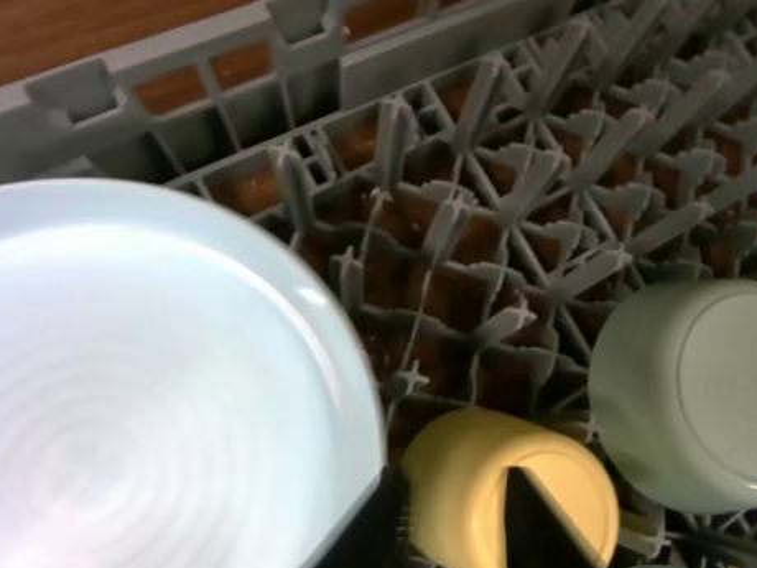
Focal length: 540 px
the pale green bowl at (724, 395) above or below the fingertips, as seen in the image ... above
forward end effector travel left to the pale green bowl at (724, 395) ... 11 centimetres
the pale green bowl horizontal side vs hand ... right
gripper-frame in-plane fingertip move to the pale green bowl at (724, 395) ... right 11 centimetres; down 6 centimetres
